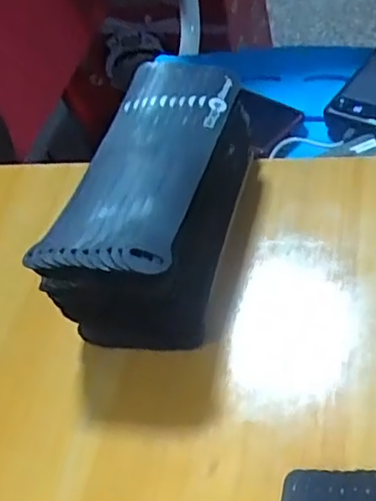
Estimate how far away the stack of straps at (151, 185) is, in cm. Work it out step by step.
Edges: (177, 57), (100, 346)
Real size ≈ 21.2 cm
Size in the image = sqrt((177 - 100)^2 + (346 - 57)^2) = 299 px
Focal length ≈ 600 px
Distance = focal length * real size / size in the image = 600 * 21.2 / 299 = 42.5 cm
